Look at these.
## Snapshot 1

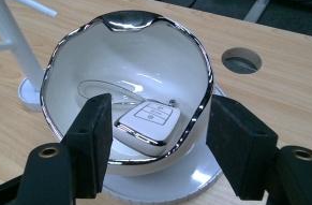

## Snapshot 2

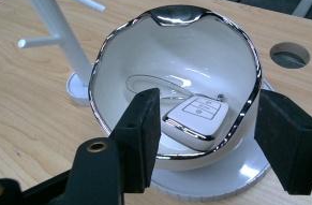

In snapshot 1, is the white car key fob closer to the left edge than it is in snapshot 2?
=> Yes.
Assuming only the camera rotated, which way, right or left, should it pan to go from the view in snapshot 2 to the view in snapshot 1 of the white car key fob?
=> Right.
